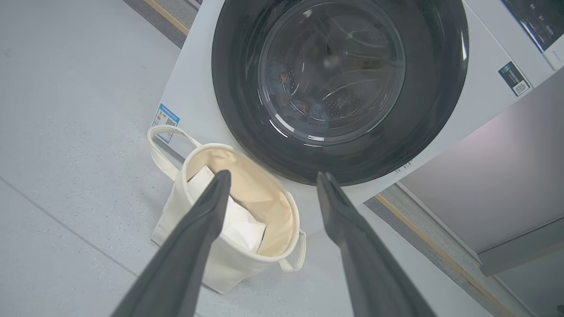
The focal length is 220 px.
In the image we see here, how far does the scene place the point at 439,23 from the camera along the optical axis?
13.31 inches

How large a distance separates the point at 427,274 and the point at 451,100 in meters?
1.297

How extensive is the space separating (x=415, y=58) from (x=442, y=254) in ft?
4.914

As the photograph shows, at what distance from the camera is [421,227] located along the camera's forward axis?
1.338m

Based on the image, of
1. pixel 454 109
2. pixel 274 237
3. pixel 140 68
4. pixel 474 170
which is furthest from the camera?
pixel 474 170

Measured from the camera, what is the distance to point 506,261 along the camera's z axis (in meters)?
1.467

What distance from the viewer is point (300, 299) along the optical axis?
64.1cm

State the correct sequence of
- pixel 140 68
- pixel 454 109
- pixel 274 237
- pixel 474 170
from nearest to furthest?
pixel 454 109
pixel 274 237
pixel 140 68
pixel 474 170

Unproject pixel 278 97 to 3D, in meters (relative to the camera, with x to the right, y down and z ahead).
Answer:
(-0.004, -0.137, 0.530)

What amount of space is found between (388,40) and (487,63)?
18.0 centimetres

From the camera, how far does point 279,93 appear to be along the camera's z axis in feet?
1.731

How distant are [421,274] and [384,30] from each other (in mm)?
1353

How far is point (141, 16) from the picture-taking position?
1.287 metres

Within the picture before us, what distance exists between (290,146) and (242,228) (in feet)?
0.851

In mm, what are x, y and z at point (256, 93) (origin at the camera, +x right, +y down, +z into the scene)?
(-58, -143, 517)

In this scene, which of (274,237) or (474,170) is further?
(474,170)

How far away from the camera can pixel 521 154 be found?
1.246 metres

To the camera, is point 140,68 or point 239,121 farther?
point 140,68

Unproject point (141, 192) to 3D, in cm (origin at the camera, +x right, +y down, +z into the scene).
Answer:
(-36.8, 10.4, 56.9)

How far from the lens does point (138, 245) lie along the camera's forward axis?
1.581ft

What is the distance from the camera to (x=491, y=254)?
1.577 m

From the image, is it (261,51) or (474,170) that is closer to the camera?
(261,51)

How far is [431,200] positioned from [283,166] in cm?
157.5
